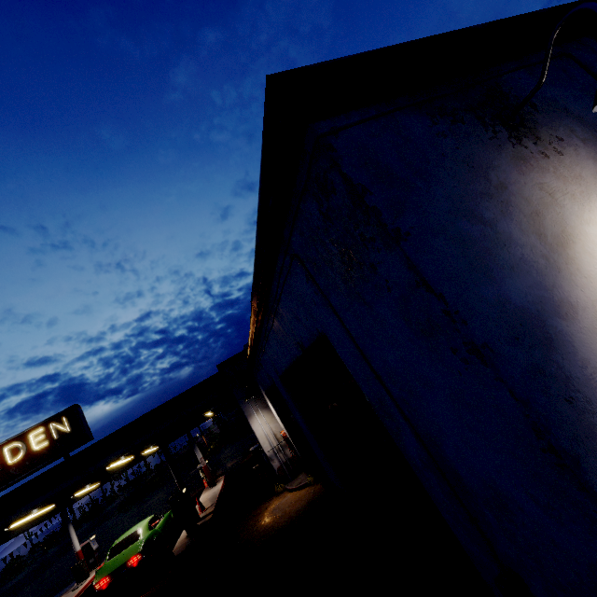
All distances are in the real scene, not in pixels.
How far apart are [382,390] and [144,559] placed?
539 inches

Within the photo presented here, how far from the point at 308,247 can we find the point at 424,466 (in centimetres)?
175

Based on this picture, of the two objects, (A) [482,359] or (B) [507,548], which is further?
(B) [507,548]

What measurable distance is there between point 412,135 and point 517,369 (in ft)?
4.03

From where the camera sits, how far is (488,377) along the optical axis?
1211 mm

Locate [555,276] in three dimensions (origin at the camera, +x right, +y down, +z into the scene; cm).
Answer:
(119, -10, 138)

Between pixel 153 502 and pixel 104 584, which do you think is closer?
pixel 104 584

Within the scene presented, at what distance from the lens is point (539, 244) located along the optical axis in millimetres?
1439

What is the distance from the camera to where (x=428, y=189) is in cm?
144

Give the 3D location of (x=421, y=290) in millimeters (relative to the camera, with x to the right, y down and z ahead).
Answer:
(539, -35, 1312)

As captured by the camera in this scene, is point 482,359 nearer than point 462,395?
Yes

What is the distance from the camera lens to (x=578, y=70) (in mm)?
2100

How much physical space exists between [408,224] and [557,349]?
2.65 ft

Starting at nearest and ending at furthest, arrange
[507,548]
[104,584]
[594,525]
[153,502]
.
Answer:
[594,525], [507,548], [104,584], [153,502]

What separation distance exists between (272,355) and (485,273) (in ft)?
14.4

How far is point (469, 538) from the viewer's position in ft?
6.63

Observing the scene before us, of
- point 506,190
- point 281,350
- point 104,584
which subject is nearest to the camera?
point 506,190

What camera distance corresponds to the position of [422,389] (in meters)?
1.67

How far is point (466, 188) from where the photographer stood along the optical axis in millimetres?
1491

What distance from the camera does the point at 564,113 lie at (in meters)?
1.88

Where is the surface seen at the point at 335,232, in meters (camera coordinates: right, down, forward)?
(0.21, -0.37, 1.69)

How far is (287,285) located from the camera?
112 inches

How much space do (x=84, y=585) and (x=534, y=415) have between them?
22.3 m
